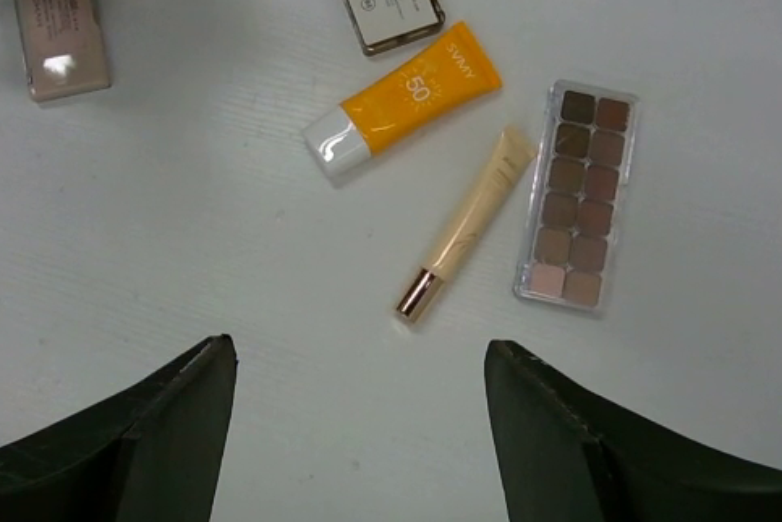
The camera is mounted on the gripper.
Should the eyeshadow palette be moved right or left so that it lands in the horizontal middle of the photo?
left
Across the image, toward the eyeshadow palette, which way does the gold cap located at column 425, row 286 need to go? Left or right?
right
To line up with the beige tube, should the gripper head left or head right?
right
